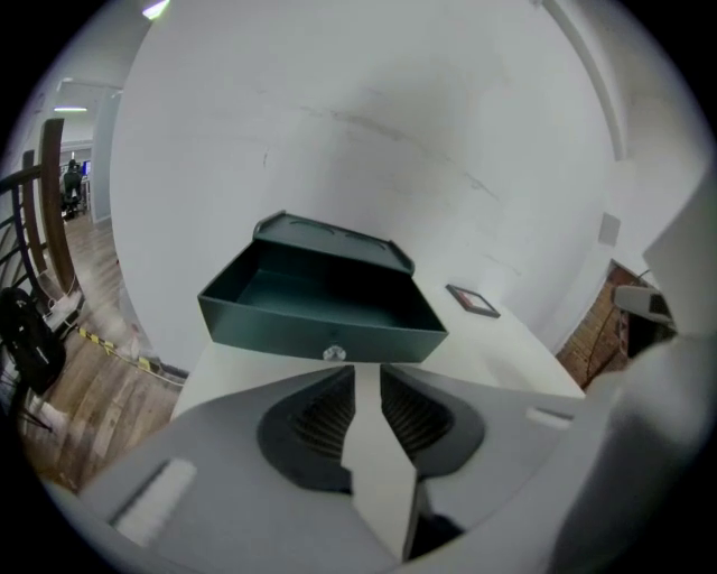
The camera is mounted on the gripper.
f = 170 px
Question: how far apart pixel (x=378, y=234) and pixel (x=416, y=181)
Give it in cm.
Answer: 14.0 centimeters.

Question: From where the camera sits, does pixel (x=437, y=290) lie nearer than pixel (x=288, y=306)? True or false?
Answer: False.

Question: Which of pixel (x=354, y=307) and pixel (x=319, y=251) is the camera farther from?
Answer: Pixel (x=354, y=307).

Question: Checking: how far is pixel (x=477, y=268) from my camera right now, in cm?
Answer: 45.6 centimeters.

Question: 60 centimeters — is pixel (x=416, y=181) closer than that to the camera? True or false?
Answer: True.

